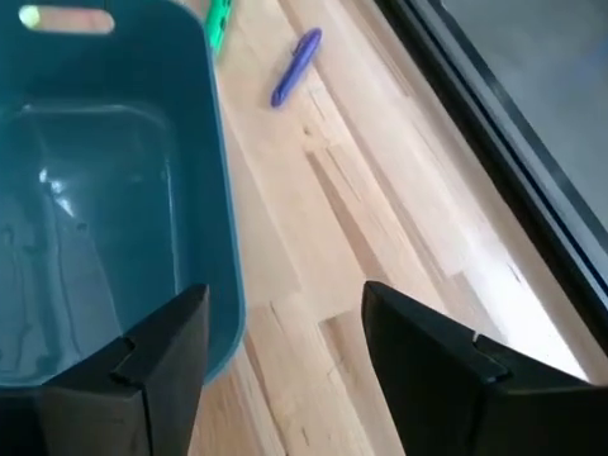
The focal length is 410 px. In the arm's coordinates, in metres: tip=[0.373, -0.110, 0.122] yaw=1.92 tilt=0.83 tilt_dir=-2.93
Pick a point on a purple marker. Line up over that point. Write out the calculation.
Purple marker: at (310, 39)
Spot straight below the gripper: (235, 368)
Offset right in the image ≈ 0.054 m
Offset up in the image ≈ 0.252 m
Image right, in the arm's axes = (cos(yaw), sin(yaw)) = (cos(1.92), sin(1.92)) = (-0.342, 0.940)
Image up, in the arm's axes = (-sin(yaw), cos(yaw)) = (-0.940, -0.342)
Move = offset right * image right + offset up * image up = 0.054 * (-0.342, 0.940) + 0.252 * (-0.940, -0.342) = (-0.255, -0.035) m
New position = tip + move = (0.373, -0.110) + (-0.255, -0.035) = (0.118, -0.145) m
Length of the move = sqrt((-0.255)^2 + (-0.035)^2) = 0.257 m
Lined up before the move (within 0.02 m)? 0.257 >= 0.02, so no
